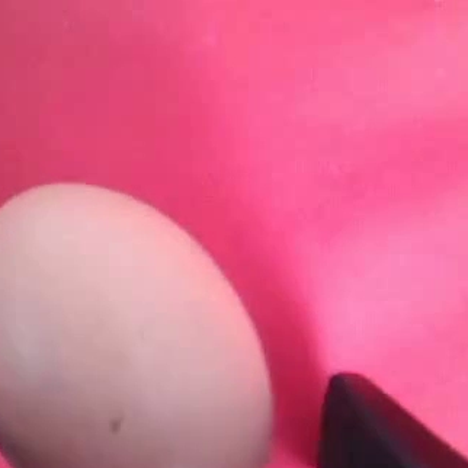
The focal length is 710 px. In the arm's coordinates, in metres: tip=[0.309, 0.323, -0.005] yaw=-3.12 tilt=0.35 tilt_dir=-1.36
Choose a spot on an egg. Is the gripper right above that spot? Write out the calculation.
Egg: pixel (112, 349)
Where the gripper would land: (162, 426)
Error right in the image ≈ -0.007 m
Error up in the image ≈ 0.017 m
Image right, in the arm's axes = (cos(yaw), sin(yaw)) = (cos(-3.12), sin(-3.12)) = (-1.000, -0.022)
Image up, in the arm's axes = (-sin(yaw), cos(yaw)) = (0.022, -1.000)
Move = error right × image right + error up × image up = -0.007 × (-1.000, -0.022) + 0.017 × (0.022, -1.000) = (0.007, -0.017) m
Goal = tip + move = (0.309, 0.323) + (0.007, -0.017) = (0.316, 0.306) m
Length of the move = √(0.007² + (-0.017)²) = 0.018 m
Lined up (within 0.02 m)? 0.018 < 0.02, so yes
